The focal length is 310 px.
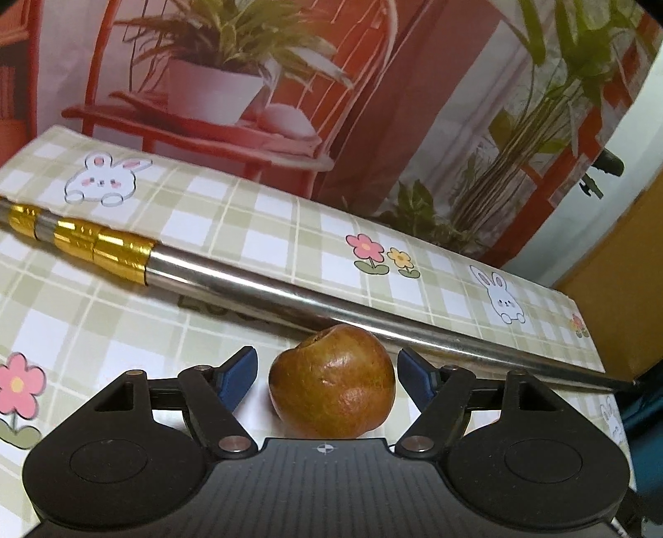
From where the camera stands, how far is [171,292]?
0.595 ft

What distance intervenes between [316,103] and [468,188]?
315 mm

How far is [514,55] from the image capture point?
314 millimetres

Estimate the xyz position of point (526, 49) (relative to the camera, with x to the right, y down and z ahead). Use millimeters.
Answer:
(309, -356, 301)

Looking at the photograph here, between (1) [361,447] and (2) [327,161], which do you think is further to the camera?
(2) [327,161]

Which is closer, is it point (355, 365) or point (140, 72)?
point (355, 365)

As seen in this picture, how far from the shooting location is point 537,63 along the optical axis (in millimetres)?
317

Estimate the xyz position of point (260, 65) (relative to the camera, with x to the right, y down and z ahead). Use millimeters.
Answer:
(-88, -285, 334)

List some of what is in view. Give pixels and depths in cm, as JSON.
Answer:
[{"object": "long metal pole", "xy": [332, 300], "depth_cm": 19.8}, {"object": "brownish-orange fruit", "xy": [332, 383], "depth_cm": 12.2}]

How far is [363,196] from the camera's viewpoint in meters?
0.529

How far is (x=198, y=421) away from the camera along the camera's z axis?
0.067 meters

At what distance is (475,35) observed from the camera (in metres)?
0.298

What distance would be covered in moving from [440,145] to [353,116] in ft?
0.503

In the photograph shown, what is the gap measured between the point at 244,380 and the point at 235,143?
402mm

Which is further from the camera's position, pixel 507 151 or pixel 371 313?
pixel 507 151

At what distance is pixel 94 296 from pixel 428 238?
573mm

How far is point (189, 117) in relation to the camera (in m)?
0.376

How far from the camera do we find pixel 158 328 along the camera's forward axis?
16.4 centimetres
